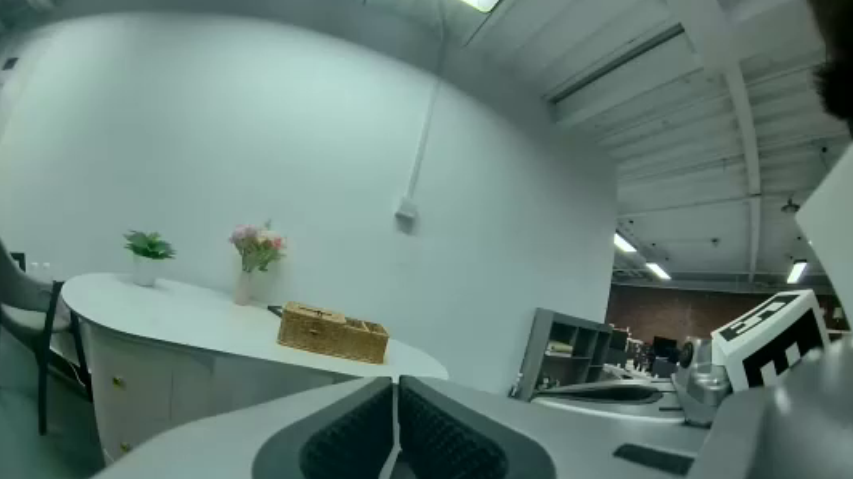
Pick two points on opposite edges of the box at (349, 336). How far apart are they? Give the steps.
True size: about 31.4 cm
Opposite edges: (281, 322), (387, 345)
Size in the image = sqrt((387 - 281)^2 + (345 - 322)^2) = 108 px
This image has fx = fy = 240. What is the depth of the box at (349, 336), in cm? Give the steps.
Depth = focal length * true size / size in the image = 240 * 31.4 / 108 = 69.8 cm
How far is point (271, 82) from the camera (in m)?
1.00
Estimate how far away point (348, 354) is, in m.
0.67
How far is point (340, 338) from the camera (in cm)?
66.5
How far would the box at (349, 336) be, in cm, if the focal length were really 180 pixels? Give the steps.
Depth = focal length * true size / size in the image = 180 * 31.4 / 108 = 52.3 cm
